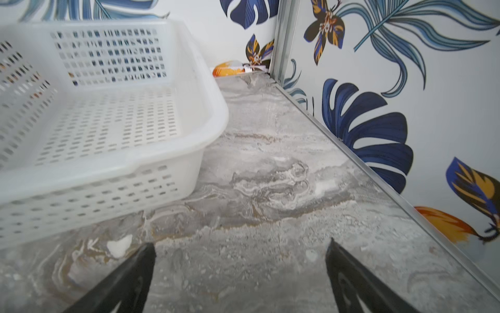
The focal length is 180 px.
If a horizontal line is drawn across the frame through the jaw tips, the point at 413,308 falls below it.
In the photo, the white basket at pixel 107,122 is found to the left of the gripper.
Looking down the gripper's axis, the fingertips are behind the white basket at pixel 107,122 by 20.8 cm.
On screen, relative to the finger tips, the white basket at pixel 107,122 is higher.
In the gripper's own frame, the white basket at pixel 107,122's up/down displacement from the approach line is 0.4 cm up.
